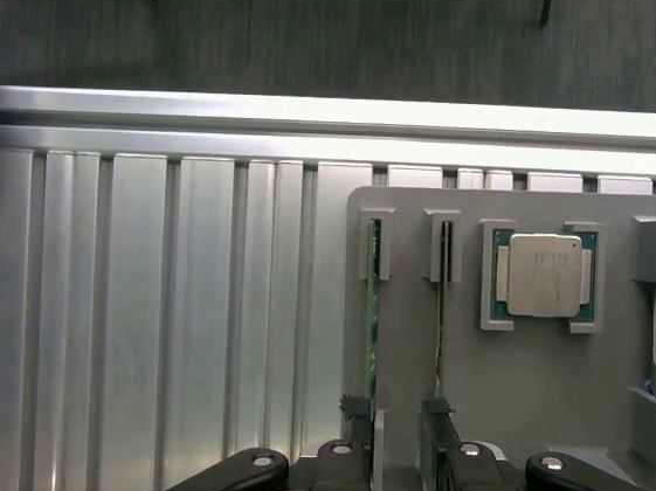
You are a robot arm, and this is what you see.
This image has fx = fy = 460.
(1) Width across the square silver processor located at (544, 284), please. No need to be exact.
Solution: Best guess: 4cm.
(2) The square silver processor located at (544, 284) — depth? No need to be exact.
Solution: About 24cm.
